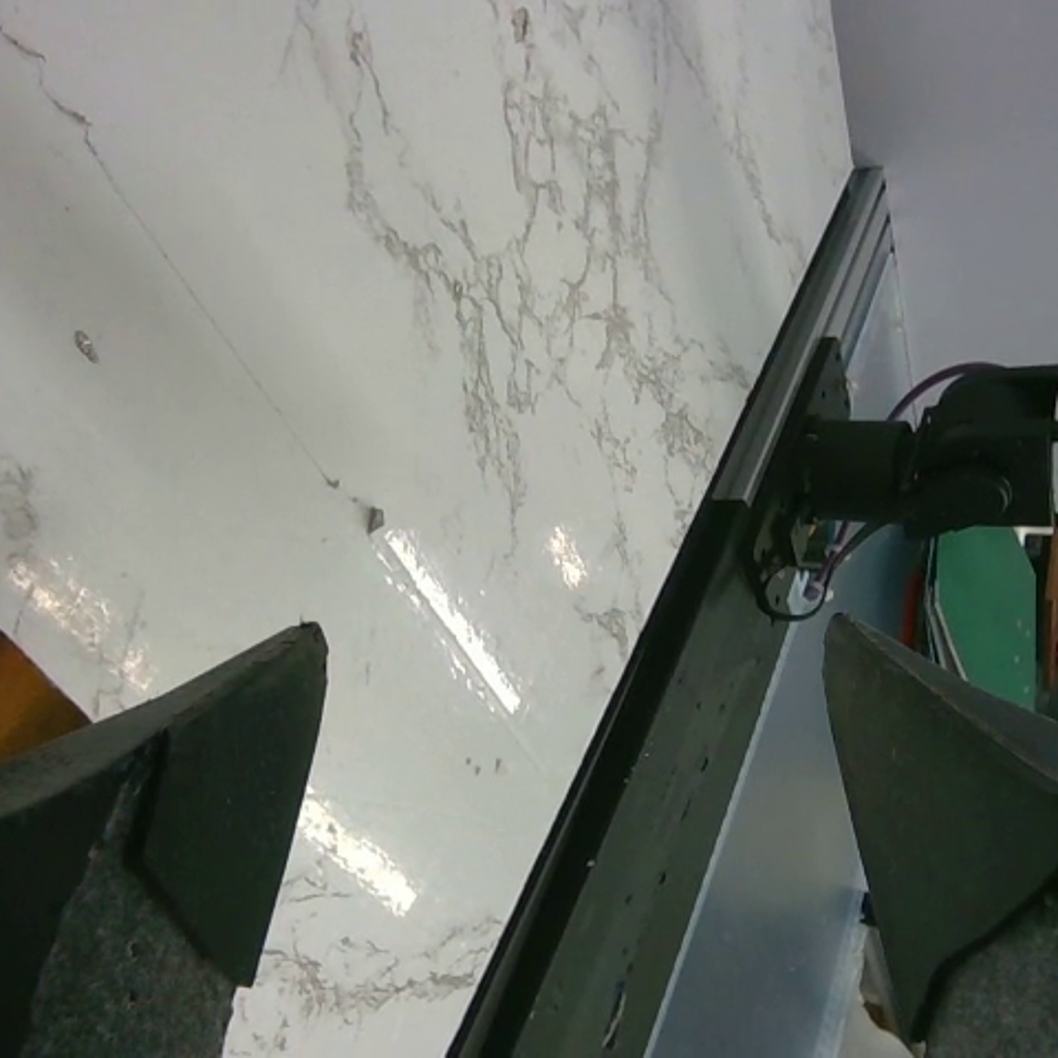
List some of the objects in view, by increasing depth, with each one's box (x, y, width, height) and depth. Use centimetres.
1. black metal rail: [452, 170, 438, 888]; 35.6 cm
2. green board: [932, 527, 106, 183]; 84.2 cm

